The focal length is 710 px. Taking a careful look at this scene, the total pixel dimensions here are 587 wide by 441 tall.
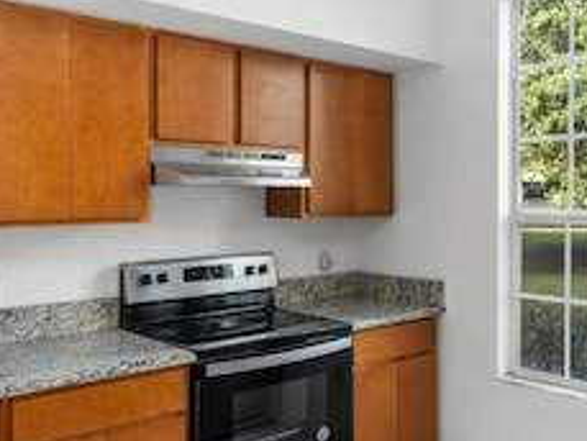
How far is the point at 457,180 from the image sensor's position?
327cm

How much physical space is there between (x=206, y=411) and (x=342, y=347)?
0.65m

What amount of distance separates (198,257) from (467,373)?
1.35 m

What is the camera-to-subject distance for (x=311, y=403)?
283 centimetres

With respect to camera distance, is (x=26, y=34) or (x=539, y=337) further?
(x=539, y=337)

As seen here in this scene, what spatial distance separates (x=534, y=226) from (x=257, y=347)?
4.43 feet

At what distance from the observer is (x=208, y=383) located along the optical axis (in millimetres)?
2525

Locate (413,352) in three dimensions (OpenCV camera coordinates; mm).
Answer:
(583, 617, 3299)

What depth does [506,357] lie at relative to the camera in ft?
10.3

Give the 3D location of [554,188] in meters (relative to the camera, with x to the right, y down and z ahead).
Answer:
(1.15, -0.14, 2.98)

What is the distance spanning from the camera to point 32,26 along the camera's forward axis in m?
2.41

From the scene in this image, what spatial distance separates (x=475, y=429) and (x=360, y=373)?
2.16 feet

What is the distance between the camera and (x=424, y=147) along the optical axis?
344 centimetres

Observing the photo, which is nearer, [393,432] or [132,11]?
[132,11]

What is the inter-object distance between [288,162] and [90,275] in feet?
3.00

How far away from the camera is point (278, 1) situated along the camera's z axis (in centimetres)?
271

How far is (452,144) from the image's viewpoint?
3.30m

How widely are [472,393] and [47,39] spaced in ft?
7.60

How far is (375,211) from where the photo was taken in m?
3.47

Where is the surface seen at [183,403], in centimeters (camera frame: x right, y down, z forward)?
(-36, 62, 250)
